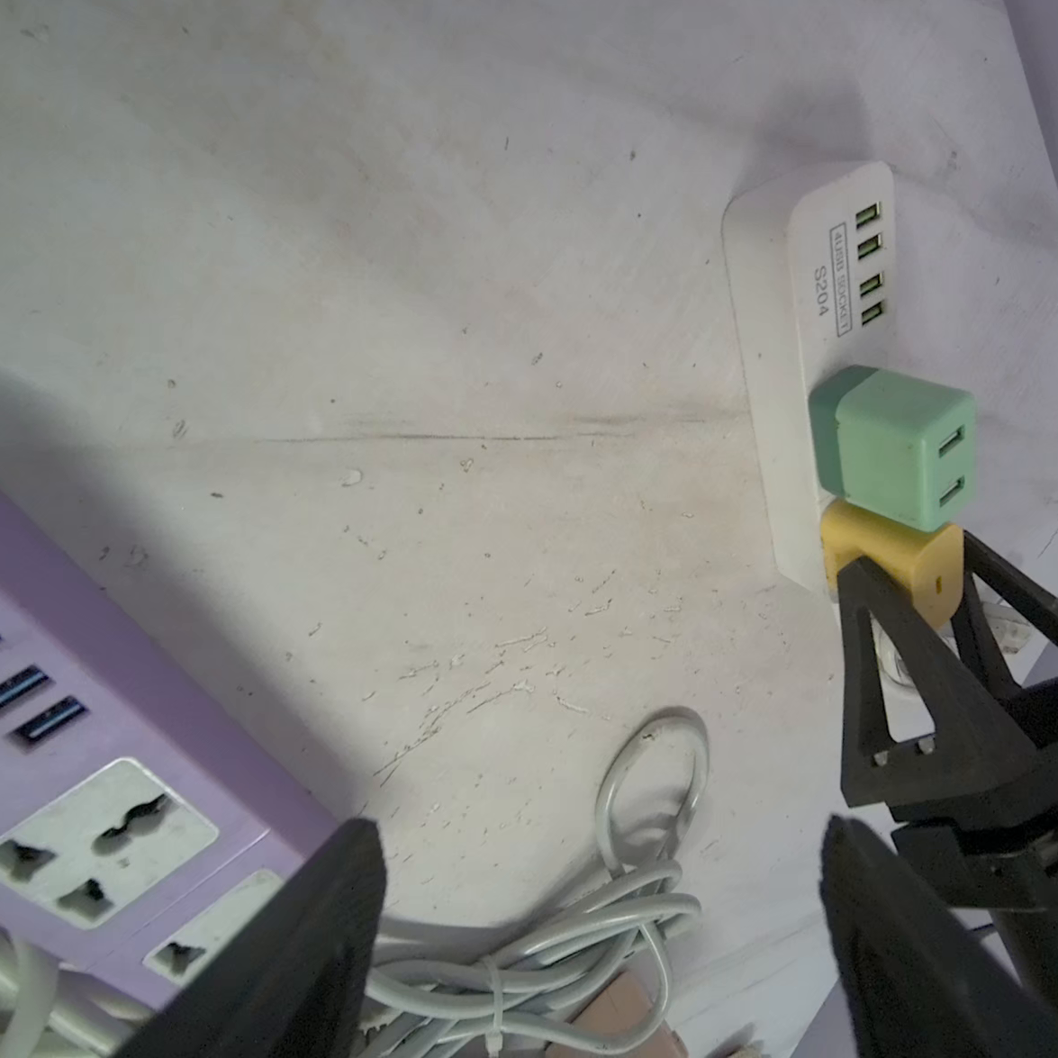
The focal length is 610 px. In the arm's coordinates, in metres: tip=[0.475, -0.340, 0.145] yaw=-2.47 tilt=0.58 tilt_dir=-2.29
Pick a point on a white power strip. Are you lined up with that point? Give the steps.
White power strip: at (790, 352)
Going straight down, the gripper lands at: (408, 560)
Gap right in the image ≈ 0.133 m
Gap up in the image ≈ 0.051 m
Image right, in the arm's axes = (cos(yaw), sin(yaw)) = (cos(-2.47), sin(-2.47)) = (-0.783, -0.622)
Image up, in the arm's axes = (-sin(yaw), cos(yaw)) = (0.622, -0.783)
Move = gap right × image right + gap up × image up = 0.133 × (-0.783, -0.622) + 0.051 × (0.622, -0.783) = (-0.072, -0.123) m
New position = tip + move = (0.475, -0.340) + (-0.072, -0.123) = (0.403, -0.463) m
Distance to move = √((-0.072)² + (-0.123)²) = 0.143 m
Lined up (within 0.02 m)? 0.143 ≥ 0.02, so no
